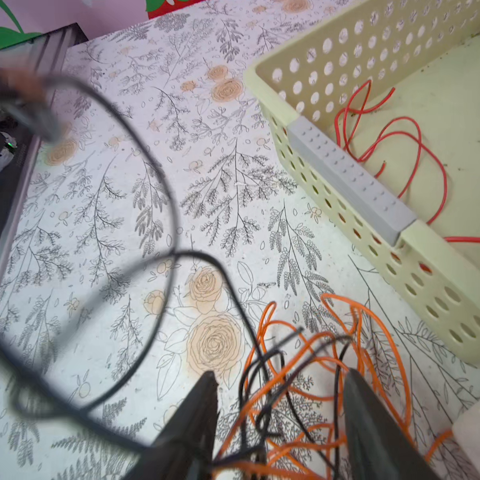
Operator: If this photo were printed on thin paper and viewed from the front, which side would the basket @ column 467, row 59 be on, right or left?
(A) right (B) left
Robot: A
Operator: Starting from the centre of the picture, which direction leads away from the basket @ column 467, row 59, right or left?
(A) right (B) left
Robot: B
